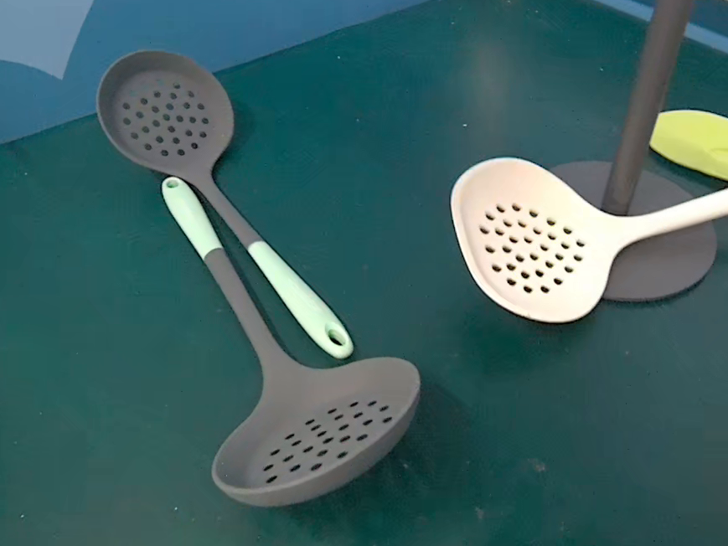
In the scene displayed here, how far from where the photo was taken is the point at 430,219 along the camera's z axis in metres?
0.429

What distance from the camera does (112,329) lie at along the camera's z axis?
1.236ft

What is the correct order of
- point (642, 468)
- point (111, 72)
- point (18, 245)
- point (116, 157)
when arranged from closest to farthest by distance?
point (642, 468) → point (18, 245) → point (111, 72) → point (116, 157)

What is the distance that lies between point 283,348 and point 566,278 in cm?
18.3

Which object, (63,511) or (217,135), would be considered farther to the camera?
(217,135)

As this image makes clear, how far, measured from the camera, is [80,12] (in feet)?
1.803

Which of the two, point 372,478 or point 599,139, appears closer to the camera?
point 372,478

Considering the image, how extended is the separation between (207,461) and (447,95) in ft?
1.316

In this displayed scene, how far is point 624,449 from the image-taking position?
288 millimetres

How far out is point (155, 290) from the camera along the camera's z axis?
398 mm

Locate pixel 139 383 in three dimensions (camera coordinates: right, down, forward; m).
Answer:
(-0.131, 0.061, 0.345)

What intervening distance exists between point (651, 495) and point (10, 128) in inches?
24.02

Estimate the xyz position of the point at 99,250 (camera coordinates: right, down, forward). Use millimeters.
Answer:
(-191, -15, 430)

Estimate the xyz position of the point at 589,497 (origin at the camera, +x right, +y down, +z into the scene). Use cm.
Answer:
(11.4, 10.5, 27.2)

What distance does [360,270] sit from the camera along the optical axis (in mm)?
396

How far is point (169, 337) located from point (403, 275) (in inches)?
6.17

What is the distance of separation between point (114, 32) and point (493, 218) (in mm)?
434

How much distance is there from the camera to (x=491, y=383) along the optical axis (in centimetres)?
32.3

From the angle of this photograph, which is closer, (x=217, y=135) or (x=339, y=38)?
(x=217, y=135)

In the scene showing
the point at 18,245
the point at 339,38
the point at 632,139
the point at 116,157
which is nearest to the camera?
the point at 632,139

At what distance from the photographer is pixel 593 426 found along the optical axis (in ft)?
0.979

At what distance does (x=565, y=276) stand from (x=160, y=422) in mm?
254

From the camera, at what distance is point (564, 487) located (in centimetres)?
27.6
